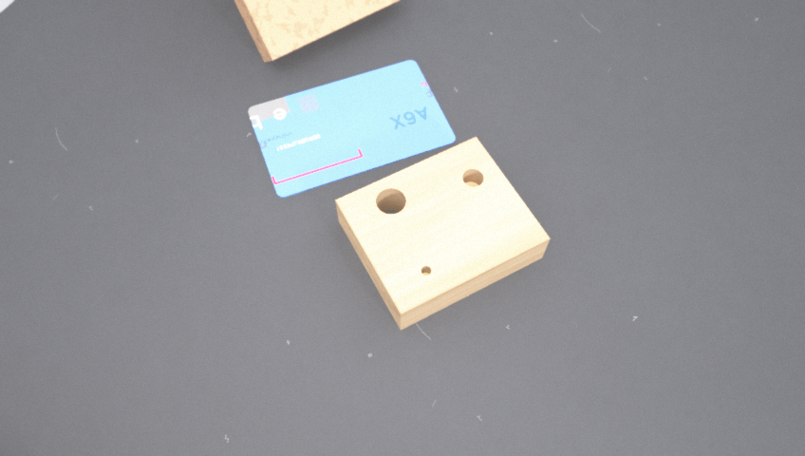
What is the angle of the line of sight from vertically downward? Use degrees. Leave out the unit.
29
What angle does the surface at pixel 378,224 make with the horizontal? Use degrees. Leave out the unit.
0
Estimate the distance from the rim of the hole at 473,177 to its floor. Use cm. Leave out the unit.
1
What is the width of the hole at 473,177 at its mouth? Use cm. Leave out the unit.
1
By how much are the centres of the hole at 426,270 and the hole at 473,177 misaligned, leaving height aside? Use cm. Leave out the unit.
5
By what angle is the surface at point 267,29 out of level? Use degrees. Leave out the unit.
45
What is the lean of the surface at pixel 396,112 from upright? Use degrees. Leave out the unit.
90
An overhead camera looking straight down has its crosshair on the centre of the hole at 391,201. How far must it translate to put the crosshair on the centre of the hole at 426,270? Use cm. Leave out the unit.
3
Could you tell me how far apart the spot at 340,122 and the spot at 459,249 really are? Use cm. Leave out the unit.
9
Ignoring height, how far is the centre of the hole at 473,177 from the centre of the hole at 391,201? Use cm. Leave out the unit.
4
